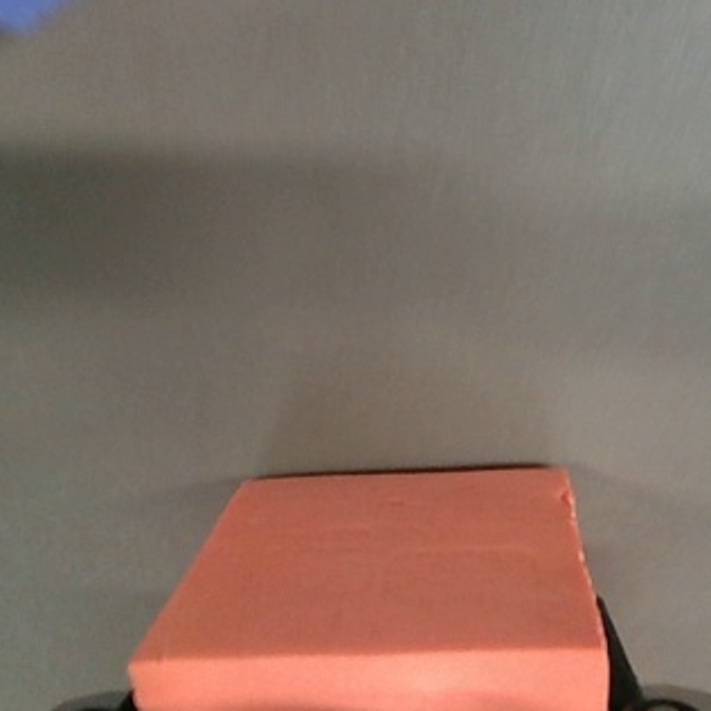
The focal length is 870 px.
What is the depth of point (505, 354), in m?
0.163
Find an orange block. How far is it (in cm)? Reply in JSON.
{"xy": [370, 673], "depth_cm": 10.7}
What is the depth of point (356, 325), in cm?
16.1
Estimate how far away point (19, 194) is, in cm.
15.5
